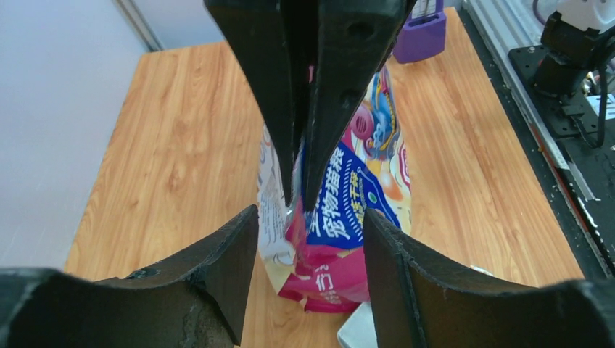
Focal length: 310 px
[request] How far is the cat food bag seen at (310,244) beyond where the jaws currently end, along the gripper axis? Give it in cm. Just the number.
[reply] 1.3
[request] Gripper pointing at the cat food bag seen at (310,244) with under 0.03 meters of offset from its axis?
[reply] No
